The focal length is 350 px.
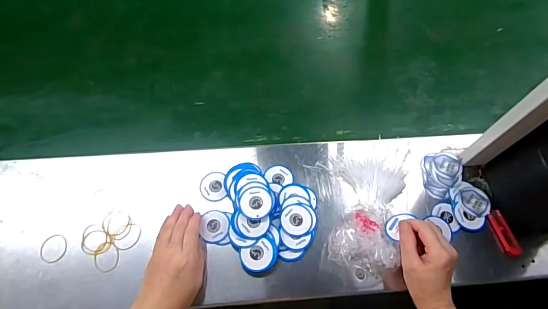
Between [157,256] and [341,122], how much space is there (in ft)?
1.213

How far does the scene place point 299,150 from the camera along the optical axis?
1.881 ft

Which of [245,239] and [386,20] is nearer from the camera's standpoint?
[245,239]

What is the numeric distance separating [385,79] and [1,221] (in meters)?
0.666

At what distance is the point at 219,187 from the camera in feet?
1.778

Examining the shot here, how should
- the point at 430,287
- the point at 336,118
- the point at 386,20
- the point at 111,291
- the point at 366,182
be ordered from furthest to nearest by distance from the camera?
the point at 386,20 → the point at 336,118 → the point at 366,182 → the point at 111,291 → the point at 430,287

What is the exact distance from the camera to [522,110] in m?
0.424

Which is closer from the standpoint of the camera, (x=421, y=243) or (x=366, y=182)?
(x=421, y=243)

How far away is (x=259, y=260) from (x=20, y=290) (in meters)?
0.319

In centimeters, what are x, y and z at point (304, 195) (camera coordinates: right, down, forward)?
(4.7, 6.2, 53.6)

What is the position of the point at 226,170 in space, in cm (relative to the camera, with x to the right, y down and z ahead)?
(-7.4, 2.5, 55.5)

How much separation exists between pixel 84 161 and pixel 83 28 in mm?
310

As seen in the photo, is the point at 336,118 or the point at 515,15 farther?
the point at 515,15

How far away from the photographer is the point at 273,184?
0.542 metres

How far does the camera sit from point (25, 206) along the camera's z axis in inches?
20.56

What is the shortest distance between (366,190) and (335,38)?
333 millimetres

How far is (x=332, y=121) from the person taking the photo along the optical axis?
62.7 centimetres

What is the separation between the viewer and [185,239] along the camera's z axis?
0.470m

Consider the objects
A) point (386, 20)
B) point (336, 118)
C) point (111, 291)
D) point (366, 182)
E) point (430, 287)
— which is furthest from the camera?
point (386, 20)

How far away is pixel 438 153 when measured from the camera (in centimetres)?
57.2

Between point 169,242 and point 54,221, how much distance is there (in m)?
0.184

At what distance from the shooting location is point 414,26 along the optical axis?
2.354 feet

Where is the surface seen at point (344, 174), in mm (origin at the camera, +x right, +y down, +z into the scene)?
(111, 31, 553)
